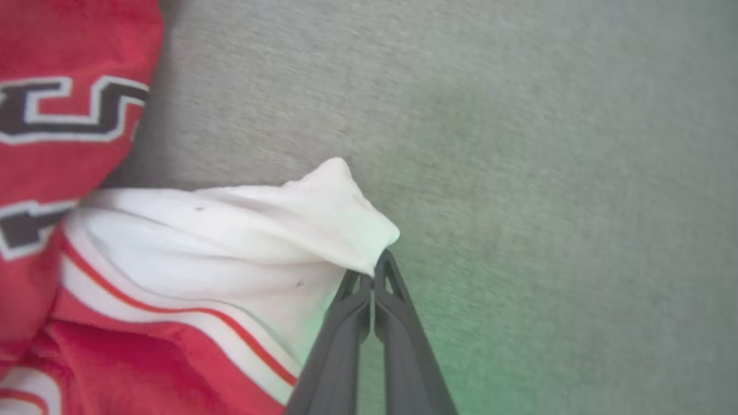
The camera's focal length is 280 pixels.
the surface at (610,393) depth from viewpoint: 113 mm
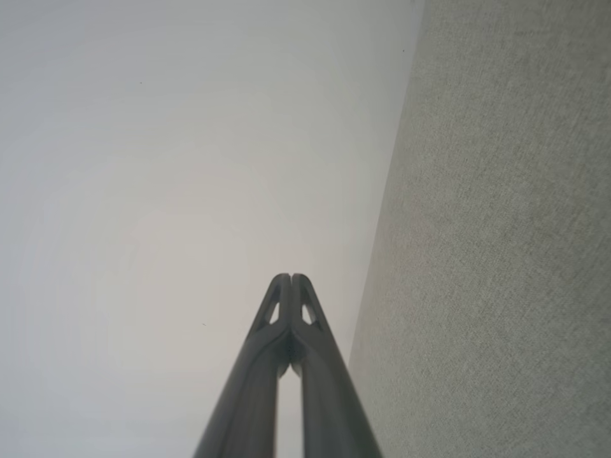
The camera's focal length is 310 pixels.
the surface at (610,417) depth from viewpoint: 128 mm
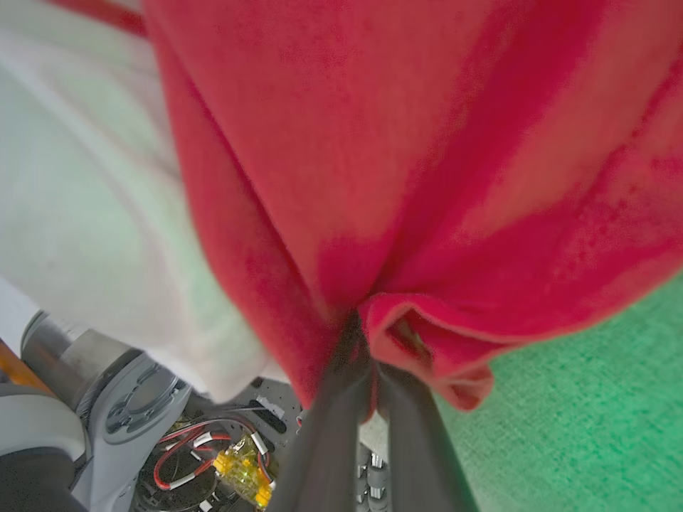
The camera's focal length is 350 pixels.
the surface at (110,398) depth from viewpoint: 346 mm
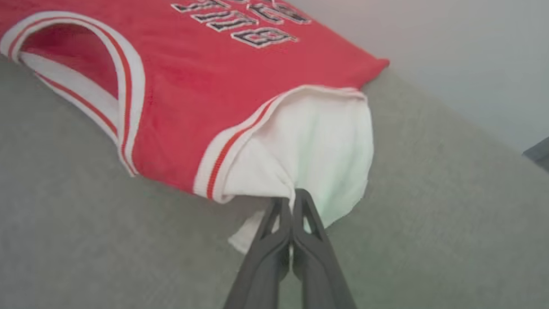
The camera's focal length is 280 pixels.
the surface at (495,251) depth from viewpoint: 221 mm
